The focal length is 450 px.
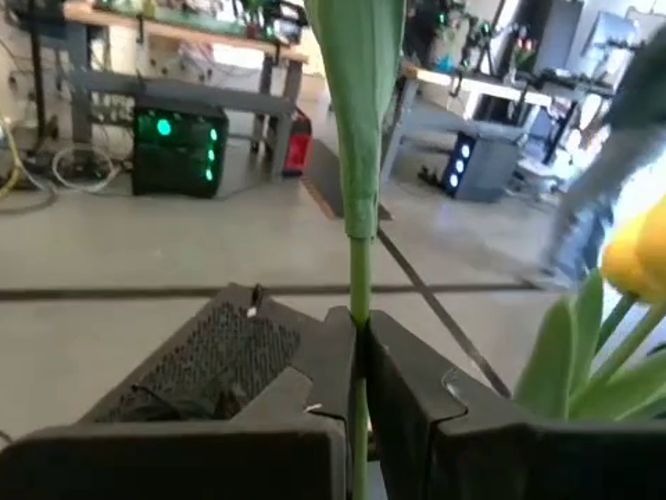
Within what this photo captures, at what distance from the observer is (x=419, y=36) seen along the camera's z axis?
3.096m

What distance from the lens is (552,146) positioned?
4356 mm

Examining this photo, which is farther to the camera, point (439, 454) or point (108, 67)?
point (108, 67)

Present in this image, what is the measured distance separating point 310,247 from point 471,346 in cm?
90.8

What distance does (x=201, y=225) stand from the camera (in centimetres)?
223.6

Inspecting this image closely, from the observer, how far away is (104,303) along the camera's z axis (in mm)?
1625

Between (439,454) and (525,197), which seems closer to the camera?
(439,454)

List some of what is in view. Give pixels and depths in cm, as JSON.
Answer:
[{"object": "leaf", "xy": [355, 85], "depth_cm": 8.9}]

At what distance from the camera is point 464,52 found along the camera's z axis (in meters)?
3.091

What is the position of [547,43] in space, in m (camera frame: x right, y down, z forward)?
(1.606, -1.548, 3.421)

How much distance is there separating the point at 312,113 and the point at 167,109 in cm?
210.5

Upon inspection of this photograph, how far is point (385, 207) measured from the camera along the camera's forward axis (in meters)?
2.989

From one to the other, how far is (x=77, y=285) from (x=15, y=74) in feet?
5.710

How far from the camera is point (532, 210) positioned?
363.7 cm

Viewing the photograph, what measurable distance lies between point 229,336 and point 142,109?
5.710ft

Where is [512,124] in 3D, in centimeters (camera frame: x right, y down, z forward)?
(137.7, -96.6, 350.3)

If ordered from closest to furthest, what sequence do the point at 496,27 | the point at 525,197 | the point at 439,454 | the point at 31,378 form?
the point at 439,454 → the point at 31,378 → the point at 496,27 → the point at 525,197

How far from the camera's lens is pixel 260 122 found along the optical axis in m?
3.015
